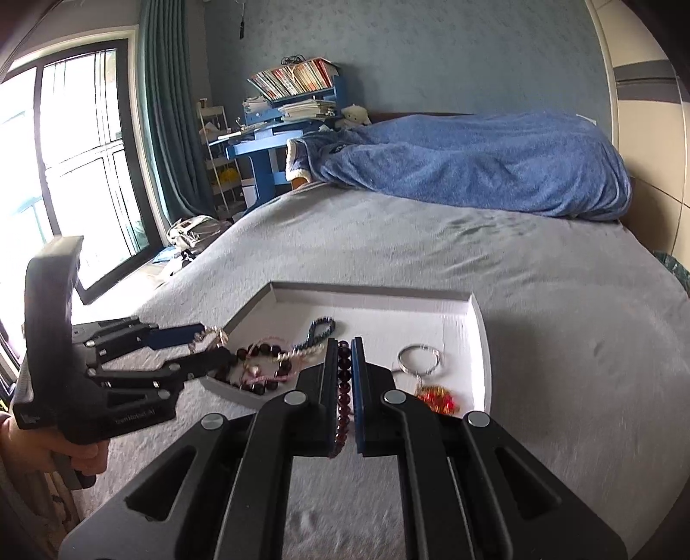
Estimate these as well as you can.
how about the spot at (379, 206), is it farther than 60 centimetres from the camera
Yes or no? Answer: yes
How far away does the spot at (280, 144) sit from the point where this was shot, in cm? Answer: roughly 139 centimetres
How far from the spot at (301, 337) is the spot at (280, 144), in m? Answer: roughly 1.42 metres
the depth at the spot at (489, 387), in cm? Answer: roughly 19 centimetres
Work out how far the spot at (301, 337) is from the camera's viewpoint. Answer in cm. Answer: roughly 33 centimetres
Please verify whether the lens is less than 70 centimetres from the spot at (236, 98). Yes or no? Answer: no
